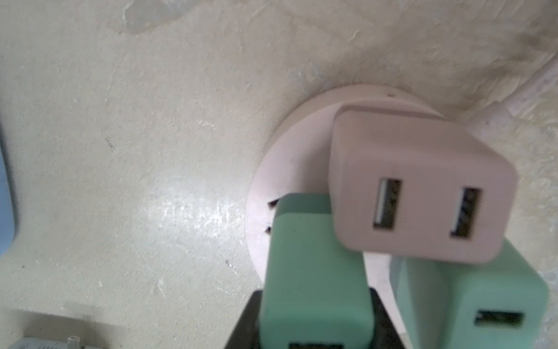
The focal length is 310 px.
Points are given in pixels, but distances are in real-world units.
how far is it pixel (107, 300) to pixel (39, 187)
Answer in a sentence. The distance of pixel (107, 300) from pixel (39, 187) is about 0.068 m.
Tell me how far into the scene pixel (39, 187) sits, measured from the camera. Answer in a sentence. Seen from the camera, pixel (39, 187) lies at a depth of 0.173 m.
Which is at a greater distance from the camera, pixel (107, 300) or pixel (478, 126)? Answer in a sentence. Measured from the camera, the farther of pixel (107, 300) and pixel (478, 126) is pixel (107, 300).
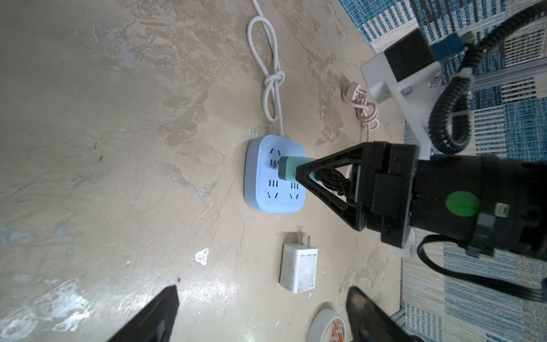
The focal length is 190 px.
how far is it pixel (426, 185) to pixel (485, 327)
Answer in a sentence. The distance of pixel (426, 185) from pixel (485, 327) is about 0.757 m.
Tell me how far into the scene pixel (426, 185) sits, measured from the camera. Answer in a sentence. Seen from the camera, pixel (426, 185) lies at a depth of 0.133 m.
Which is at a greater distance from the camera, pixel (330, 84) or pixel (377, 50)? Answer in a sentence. Measured from the camera, the farther of pixel (330, 84) and pixel (377, 50) is pixel (377, 50).
